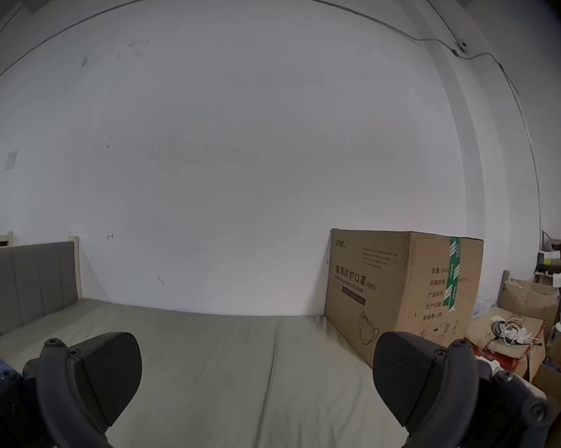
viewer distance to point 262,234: 1081 millimetres
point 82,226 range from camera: 876 millimetres
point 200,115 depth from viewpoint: 1026 millimetres
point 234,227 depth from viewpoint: 1054 millimetres
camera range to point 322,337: 844 millimetres
